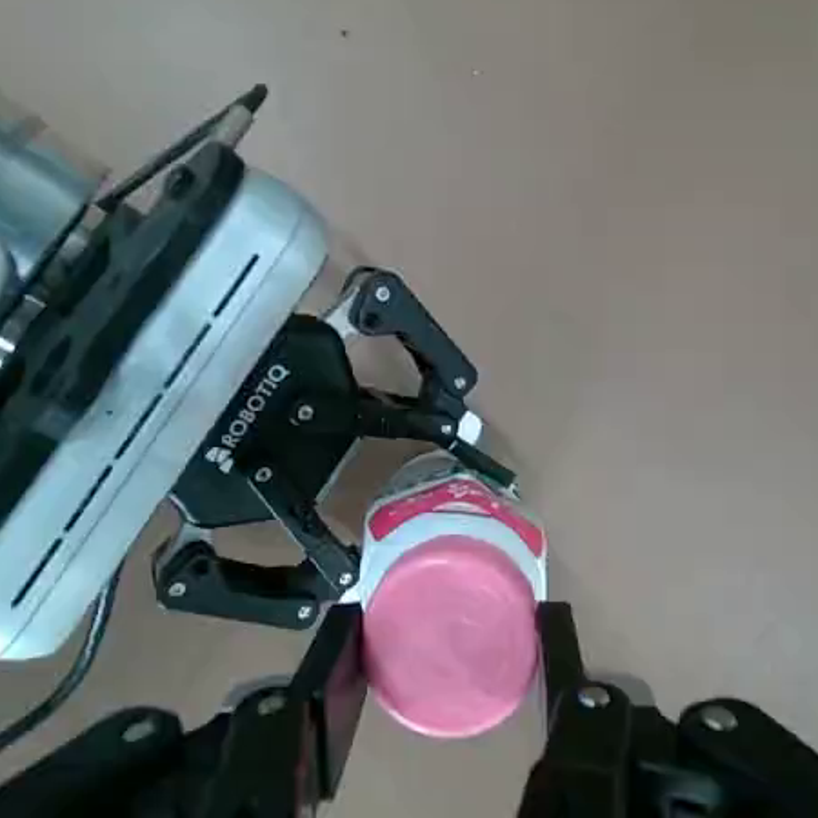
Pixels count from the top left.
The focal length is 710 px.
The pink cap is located 13 millimeters from the end effector's fingertips.
